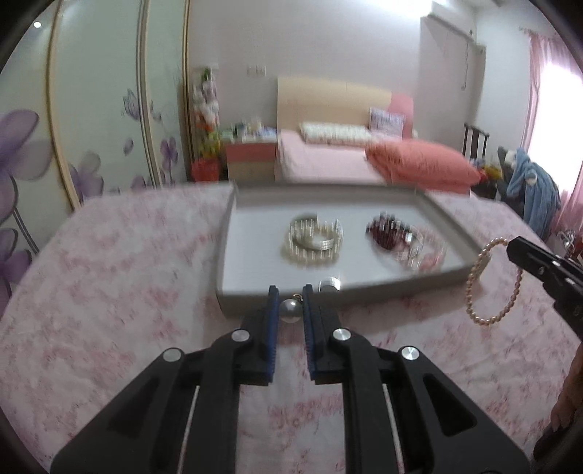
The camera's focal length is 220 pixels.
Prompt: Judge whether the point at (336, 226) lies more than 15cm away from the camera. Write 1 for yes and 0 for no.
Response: 1

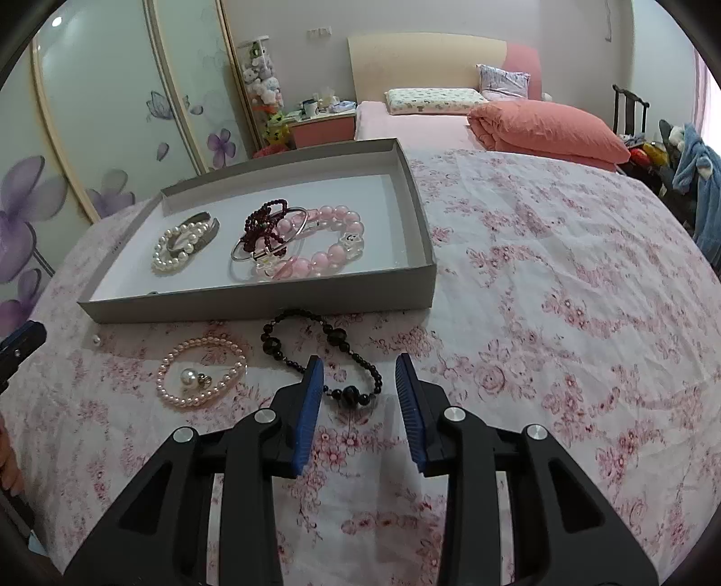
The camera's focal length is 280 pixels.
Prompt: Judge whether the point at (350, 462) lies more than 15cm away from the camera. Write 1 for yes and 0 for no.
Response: 0

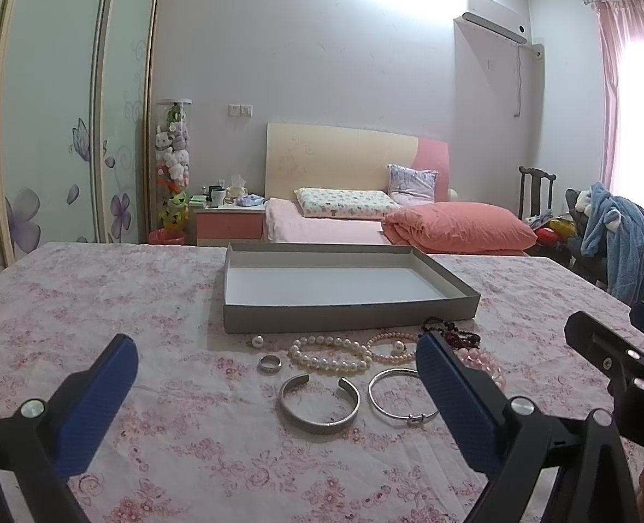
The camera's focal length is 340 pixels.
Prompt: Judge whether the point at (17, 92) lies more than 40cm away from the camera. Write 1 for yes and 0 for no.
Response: 1

